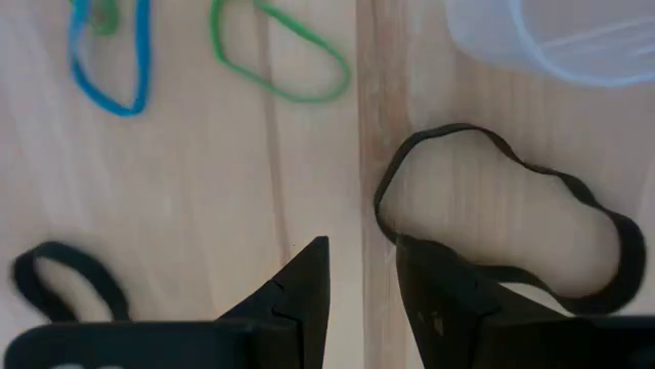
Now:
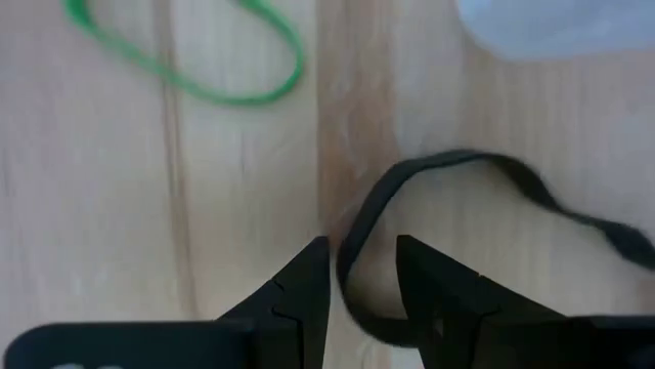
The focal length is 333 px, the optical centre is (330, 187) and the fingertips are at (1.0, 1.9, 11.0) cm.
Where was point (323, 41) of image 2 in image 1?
[361, 59]
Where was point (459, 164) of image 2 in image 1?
[451, 133]
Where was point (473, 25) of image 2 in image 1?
[461, 44]
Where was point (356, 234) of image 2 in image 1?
[384, 183]
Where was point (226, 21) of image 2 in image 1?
[301, 50]
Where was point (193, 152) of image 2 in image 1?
[283, 135]
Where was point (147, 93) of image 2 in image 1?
[255, 99]
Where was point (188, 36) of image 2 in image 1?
[279, 61]
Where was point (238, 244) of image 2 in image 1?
[310, 191]
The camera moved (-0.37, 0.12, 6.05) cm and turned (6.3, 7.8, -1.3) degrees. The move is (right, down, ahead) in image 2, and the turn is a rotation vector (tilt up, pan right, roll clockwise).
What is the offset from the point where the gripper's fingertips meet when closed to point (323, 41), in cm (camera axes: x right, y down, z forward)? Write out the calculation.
Same point in image 1: (361, 59)
Lens distortion: small
Without the rotation = (361, 59) rotated by (-6.3, -7.8, 1.3) degrees = (318, 100)
Parallax in y = 100 − 41 = 59 px
Pixels from centre = 100 − 187 = -87 px
Depth = (focal length × move down − pixels from centre × move ahead) / parallax = (333 × 0.12 − (-87) × 6.05) / 59 = (39.96 − (-526.35)) / 59 = 566.31 / 59 = 9.6 cm
Right of the camera = (x − centre x) × depth / focal length = (323 − 330) × 9.6 / 333 = -0.2 cm
Down from the camera = (y − centre y) × depth / focal length = (41 − 187) × 9.6 / 333 = -4.2 cm
From the fingertips = (right, down, depth) − fingertips = (-0.2, -4.2, 9.6) − (1.0, 1.9, 11.0) = (-1.2, -6.1, -1.4) cm
If I closed now, would that point be between the fingertips? no
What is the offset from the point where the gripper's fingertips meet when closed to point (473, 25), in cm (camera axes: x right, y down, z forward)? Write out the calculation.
Same point in image 1: (461, 44)
Lens distortion: small
Without the rotation = (461, 44) rotated by (-6.3, -7.8, 1.3) degrees = (410, 93)
Parallax in y = 93 − 25 = 68 px
Pixels from centre = 93 − 187 = -94 px
Depth = (focal length × move down − pixels from centre × move ahead) / parallax = (333 × 0.12 − (-94) × 6.05) / 68 = (39.96 − (-568.7)) / 68 = 608.66 / 68 = 9.0 cm
Right of the camera = (x − centre x) × depth / focal length = (473 − 330) × 9.0 / 333 = 3.9 cm
Down from the camera = (y − centre y) × depth / focal length = (25 − 187) × 9.0 / 333 = -4.4 cm
From the fingertips = (right, down, depth) − fingertips = (3.9, -4.4, 9.0) − (1.0, 1.9, 11.0) = (2.9, -6.3, -2.0) cm
If I closed now, would that point be between the fingertips? no
